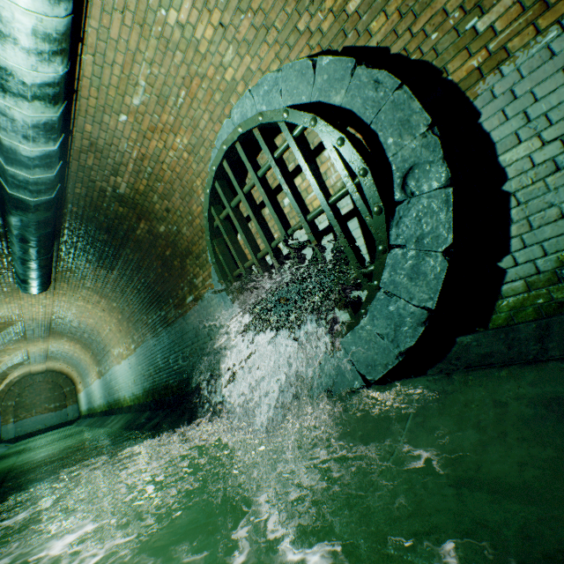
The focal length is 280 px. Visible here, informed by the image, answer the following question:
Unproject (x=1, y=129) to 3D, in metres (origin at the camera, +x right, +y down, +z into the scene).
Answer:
(-2.95, -1.61, 2.96)

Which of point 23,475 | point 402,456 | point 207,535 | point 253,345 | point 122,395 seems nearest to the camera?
point 402,456

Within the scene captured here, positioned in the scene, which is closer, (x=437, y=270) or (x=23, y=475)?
(x=437, y=270)

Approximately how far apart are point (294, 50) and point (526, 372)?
337cm

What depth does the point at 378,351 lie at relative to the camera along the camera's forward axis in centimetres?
239

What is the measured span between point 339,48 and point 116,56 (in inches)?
104

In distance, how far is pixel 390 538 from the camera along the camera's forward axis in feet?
3.84

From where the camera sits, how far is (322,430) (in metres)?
2.44

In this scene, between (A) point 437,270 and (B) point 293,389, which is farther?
(B) point 293,389

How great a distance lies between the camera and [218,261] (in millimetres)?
3947

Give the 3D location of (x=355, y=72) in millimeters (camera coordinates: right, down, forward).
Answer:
(610, -1734, 2336)

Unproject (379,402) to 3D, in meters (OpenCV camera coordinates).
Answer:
(0.80, 0.99, 2.31)

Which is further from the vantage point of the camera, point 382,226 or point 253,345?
point 253,345

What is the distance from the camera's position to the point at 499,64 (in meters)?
1.90

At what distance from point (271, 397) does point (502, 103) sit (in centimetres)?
358

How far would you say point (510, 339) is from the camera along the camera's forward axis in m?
1.88

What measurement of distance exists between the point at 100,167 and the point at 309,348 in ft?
15.2

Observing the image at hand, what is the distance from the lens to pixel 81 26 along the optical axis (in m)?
2.96

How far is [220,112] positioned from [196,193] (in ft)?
4.56

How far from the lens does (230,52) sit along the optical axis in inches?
122

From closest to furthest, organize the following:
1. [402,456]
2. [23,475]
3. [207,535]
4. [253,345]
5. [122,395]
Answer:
1. [402,456]
2. [207,535]
3. [253,345]
4. [23,475]
5. [122,395]

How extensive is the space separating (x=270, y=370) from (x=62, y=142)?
383cm

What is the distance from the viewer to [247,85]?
3.26m
